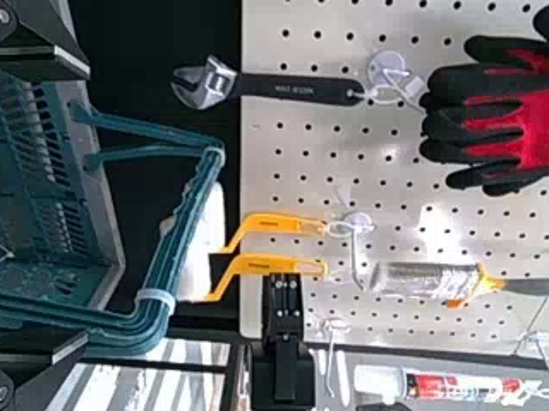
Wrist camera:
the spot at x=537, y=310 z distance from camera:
499 mm
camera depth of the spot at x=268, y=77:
284 mm
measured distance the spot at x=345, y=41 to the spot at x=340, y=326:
371 mm
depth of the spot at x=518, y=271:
466 mm
